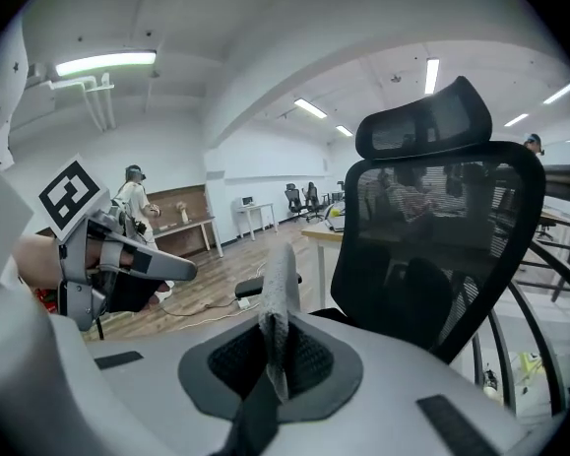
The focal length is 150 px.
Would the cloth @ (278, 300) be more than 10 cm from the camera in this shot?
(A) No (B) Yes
(A)
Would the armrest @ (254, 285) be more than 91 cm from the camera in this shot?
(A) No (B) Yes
(A)
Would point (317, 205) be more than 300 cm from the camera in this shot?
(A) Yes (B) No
(A)
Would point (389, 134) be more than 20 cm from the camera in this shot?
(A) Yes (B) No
(A)
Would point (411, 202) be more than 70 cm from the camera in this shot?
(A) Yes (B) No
(B)
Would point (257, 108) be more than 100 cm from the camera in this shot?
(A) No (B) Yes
(B)
